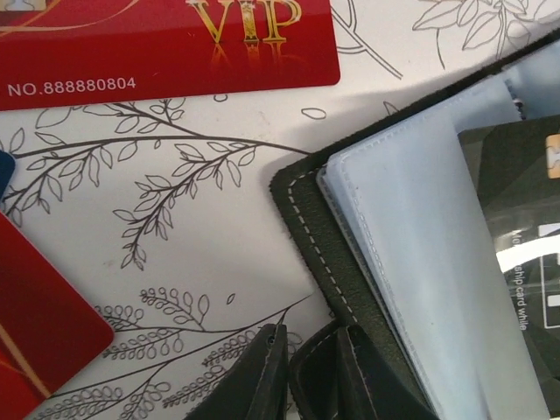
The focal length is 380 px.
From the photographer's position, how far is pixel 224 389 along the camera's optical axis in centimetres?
6.4

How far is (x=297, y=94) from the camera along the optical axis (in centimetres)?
10.1

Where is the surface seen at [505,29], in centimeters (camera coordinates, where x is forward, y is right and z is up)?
(11.4, 7.1, 5.7)

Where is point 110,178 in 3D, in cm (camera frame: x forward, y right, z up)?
(9.3, -4.0, 0.8)

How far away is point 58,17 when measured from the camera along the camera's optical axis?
92mm

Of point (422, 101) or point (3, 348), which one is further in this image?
point (422, 101)

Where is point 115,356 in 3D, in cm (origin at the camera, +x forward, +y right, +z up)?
(9.2, -3.9, -3.5)

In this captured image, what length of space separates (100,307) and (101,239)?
0.053 feet

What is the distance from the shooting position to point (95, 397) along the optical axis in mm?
92

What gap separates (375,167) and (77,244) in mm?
74

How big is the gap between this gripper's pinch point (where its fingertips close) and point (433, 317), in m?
0.032

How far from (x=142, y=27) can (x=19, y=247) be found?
0.193 feet

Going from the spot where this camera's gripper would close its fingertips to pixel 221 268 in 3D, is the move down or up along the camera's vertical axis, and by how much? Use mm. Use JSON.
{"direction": "up", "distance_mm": 19}

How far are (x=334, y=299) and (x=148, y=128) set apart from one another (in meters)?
0.064

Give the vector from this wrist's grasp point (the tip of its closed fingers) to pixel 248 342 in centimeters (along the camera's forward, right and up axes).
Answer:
(0.3, -1.7, 0.0)

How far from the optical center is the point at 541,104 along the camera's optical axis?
0.352 feet

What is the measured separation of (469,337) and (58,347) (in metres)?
0.102

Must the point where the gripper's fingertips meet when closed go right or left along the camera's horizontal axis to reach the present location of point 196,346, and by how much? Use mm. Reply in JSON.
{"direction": "left", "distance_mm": 29}

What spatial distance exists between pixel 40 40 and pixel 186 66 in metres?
0.033

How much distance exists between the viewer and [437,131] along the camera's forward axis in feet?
0.317

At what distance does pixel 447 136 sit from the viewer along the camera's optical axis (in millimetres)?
97

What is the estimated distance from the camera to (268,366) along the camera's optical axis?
0.239 ft

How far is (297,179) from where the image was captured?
9.7 centimetres
